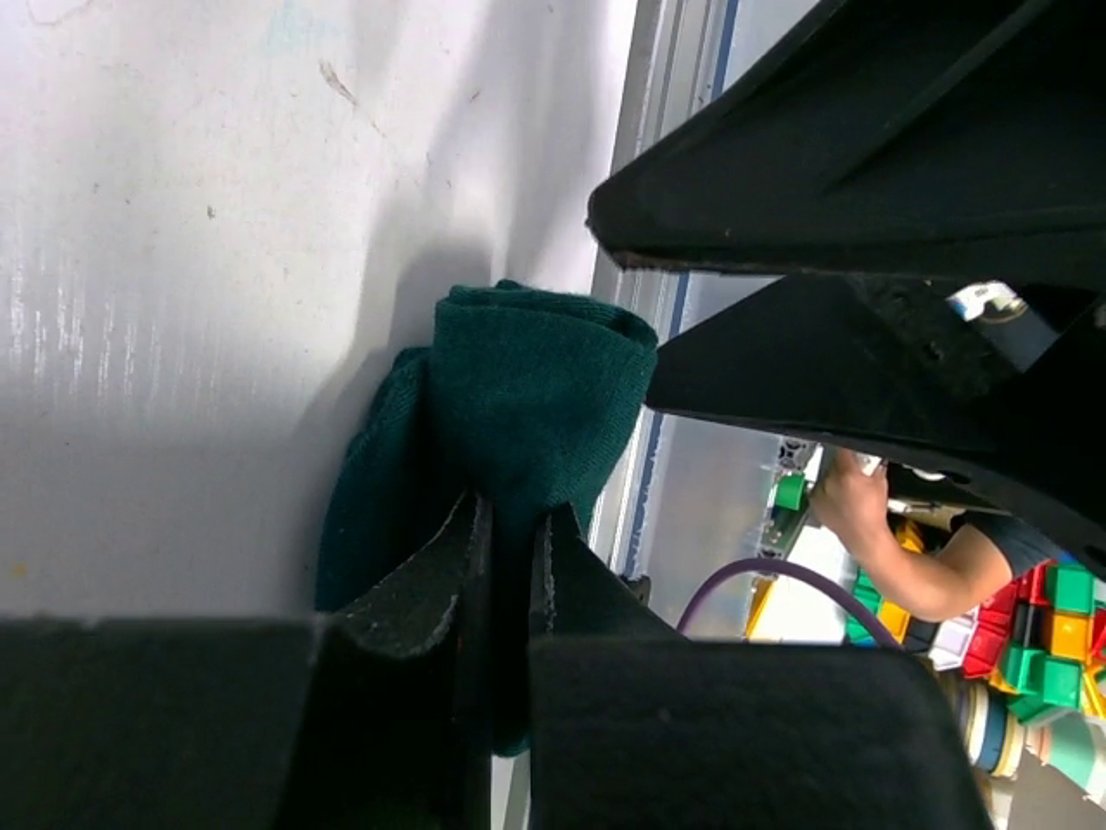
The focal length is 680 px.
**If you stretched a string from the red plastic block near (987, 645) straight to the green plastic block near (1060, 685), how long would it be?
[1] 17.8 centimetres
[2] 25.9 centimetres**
1

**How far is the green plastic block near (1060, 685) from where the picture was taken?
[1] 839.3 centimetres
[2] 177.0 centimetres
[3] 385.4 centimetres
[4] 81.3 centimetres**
2

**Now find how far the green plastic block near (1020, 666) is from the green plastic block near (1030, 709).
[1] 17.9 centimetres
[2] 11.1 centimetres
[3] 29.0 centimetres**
2

